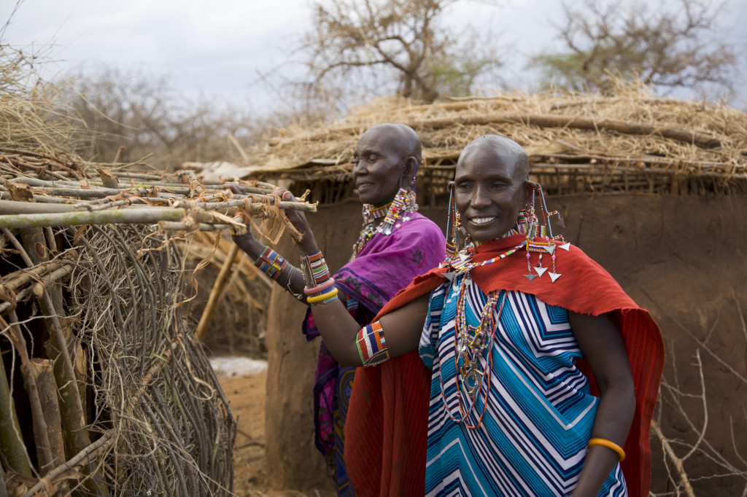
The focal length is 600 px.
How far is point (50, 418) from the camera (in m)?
1.915
